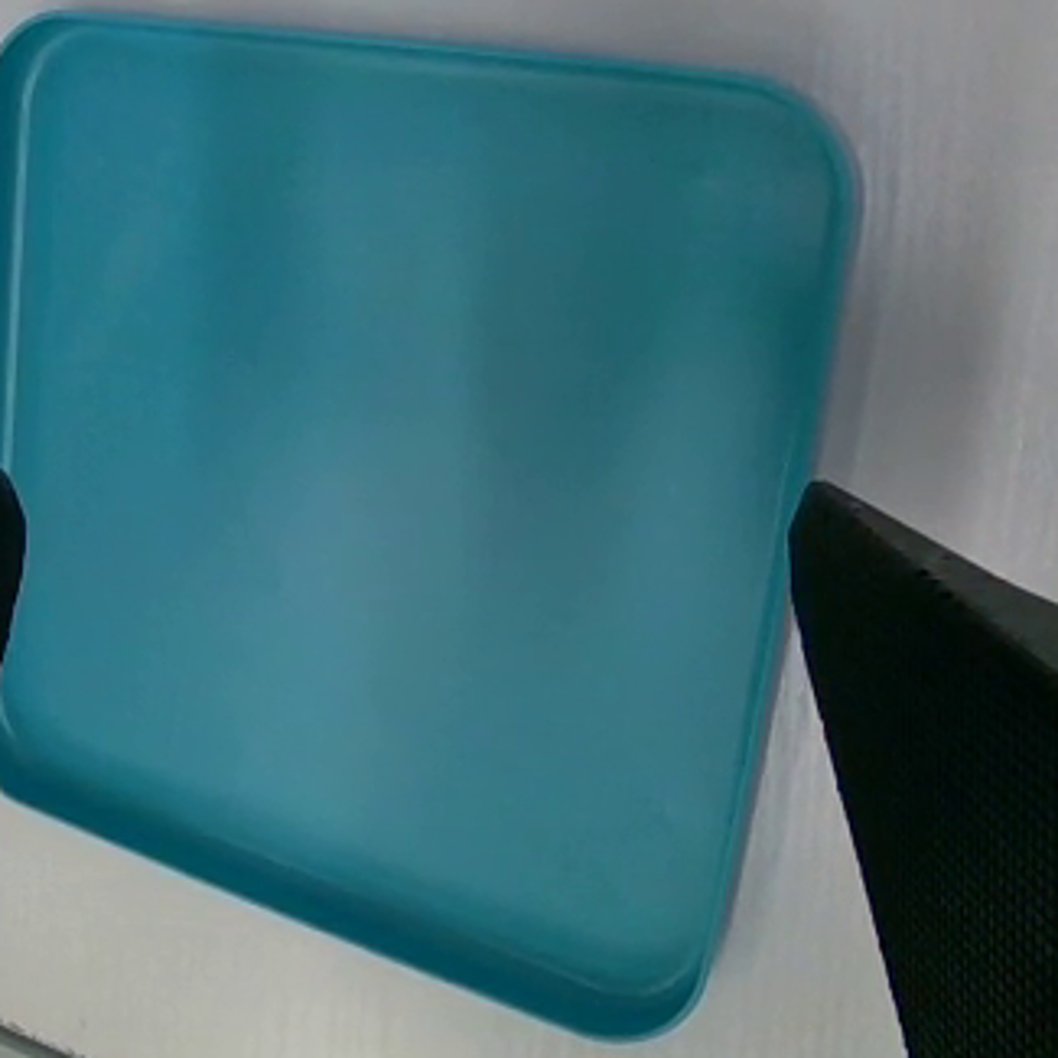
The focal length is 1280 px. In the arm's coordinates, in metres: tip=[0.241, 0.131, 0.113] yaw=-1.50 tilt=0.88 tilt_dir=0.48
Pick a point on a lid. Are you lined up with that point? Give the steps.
Lid: at (402, 366)
Going straight down, the gripper lands at: (639, 411)
Error right in the image ≈ -0.049 m
Error up in the image ≈ 0.006 m
Image right, in the arm's axes = (cos(yaw), sin(yaw)) = (cos(-1.50), sin(-1.50)) = (0.071, -0.997)
Image up, in the arm's axes = (-sin(yaw), cos(yaw)) = (0.997, 0.071)
Move = error right × image right + error up × image up = -0.049 × (0.071, -0.997) + 0.006 × (0.997, 0.071) = (0.003, 0.049) m
New position = tip + move = (0.241, 0.131) + (0.003, 0.049) = (0.244, 0.180) m
Length of the move = √(0.003² + 0.049²) = 0.049 m
Lined up (within 0.02 m)? 0.049 ≥ 0.02, so no
